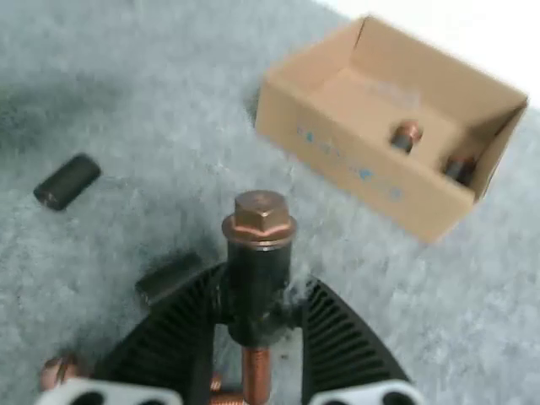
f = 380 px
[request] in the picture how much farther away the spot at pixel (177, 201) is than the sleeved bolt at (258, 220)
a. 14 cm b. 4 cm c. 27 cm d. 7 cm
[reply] a
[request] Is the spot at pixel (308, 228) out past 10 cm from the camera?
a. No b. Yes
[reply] b
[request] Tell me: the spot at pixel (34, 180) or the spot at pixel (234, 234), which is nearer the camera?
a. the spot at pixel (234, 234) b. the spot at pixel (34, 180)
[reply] a
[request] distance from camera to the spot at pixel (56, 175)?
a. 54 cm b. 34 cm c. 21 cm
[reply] c
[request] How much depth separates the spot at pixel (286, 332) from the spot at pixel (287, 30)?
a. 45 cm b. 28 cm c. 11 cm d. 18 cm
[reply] b
